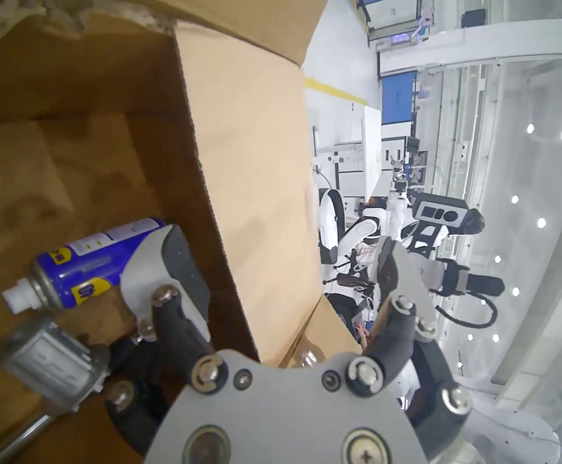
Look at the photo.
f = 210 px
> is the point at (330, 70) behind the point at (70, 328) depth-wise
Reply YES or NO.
YES.
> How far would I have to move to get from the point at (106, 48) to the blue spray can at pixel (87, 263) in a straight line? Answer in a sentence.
The estimated distance from the blue spray can at pixel (87, 263) to the point at (106, 48) is 135 millimetres.
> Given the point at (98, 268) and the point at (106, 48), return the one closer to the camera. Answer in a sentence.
In this photo, of the point at (98, 268) and the point at (106, 48), the one closer to the camera is the point at (106, 48).
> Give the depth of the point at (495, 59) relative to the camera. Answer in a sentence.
From the lens, the point at (495, 59) is about 3535 millimetres away.
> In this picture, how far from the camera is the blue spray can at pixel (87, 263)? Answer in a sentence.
Measured from the camera, the blue spray can at pixel (87, 263) is 141 millimetres away.
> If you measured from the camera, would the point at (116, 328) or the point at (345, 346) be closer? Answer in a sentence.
Of the point at (116, 328) and the point at (345, 346), the shallower in depth is the point at (116, 328).
